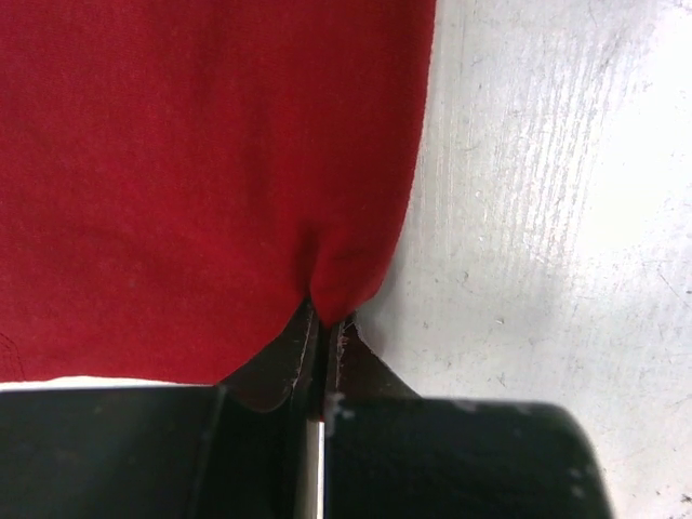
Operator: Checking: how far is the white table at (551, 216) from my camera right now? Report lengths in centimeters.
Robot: 12.5 cm.
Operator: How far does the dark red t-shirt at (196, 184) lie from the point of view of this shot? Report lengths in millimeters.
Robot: Estimated at 129 mm.
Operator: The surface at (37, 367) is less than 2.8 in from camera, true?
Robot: no
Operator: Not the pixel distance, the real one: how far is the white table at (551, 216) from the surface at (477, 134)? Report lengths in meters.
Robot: Around 0.033 m.
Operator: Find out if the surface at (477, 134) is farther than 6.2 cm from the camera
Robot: yes
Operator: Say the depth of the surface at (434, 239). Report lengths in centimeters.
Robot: The camera is 13.5 cm from the surface at (434, 239).
